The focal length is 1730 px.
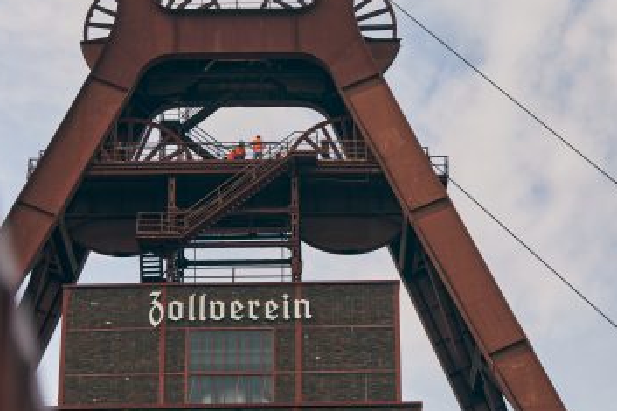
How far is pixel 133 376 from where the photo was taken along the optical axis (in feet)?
129

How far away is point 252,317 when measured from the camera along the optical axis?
3987 centimetres

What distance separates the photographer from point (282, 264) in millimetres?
42388

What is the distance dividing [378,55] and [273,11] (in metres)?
2.81

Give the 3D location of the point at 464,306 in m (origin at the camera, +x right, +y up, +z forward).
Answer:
(3.39, -2.21, 37.72)

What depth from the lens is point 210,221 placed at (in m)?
41.4

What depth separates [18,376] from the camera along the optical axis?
708 cm

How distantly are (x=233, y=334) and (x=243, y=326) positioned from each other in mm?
312

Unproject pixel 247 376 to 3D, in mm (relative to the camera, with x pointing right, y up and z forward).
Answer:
(-1381, -3867, 39250)

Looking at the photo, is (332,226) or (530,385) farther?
(332,226)

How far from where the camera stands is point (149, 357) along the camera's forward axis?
39.4 m

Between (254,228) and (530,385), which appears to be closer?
(530,385)

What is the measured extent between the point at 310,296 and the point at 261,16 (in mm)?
7079

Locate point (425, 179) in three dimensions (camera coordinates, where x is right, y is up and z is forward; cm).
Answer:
(267, 60, 3943)

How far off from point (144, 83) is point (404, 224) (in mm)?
7332

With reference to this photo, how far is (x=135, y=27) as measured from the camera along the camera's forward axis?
41.7 m

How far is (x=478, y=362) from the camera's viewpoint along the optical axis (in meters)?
40.1

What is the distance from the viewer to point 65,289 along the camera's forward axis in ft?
133

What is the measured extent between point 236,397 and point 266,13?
374 inches

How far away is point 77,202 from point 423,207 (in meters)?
9.16
